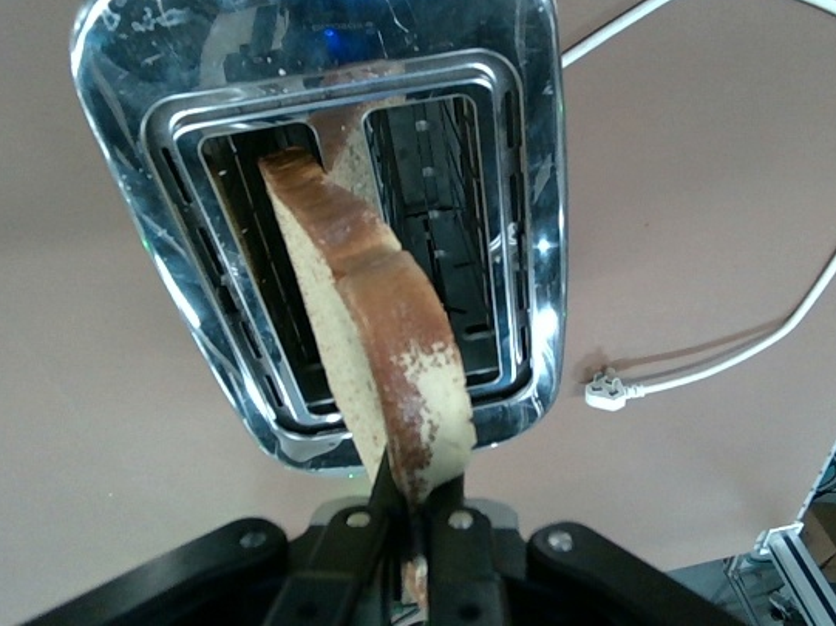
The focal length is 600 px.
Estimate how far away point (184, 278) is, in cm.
21.9
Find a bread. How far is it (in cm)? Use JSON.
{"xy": [390, 354], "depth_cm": 12.2}
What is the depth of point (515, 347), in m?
0.268
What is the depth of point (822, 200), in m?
0.479
